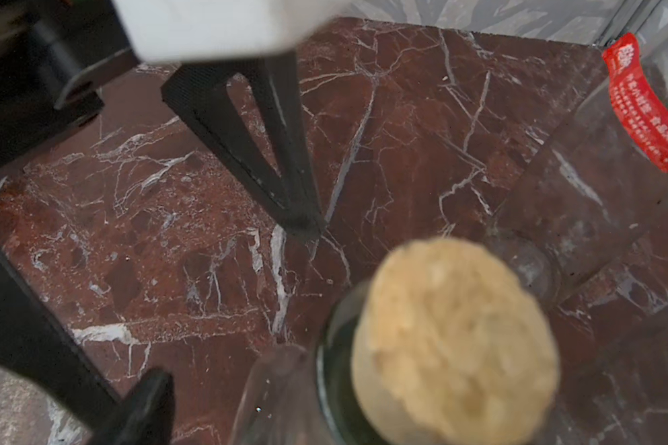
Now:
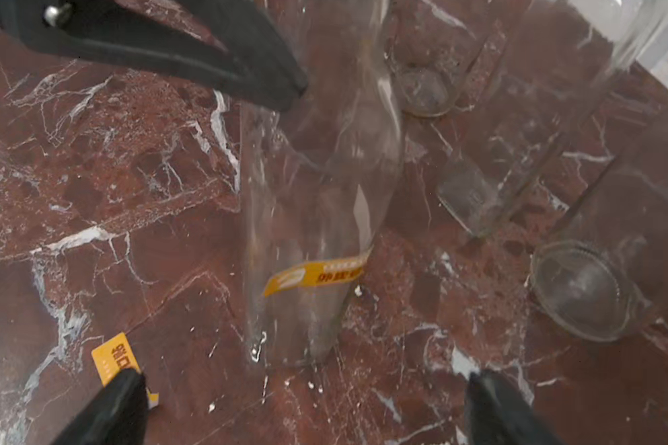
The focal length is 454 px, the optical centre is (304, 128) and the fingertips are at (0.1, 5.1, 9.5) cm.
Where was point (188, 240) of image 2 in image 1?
[205, 378]
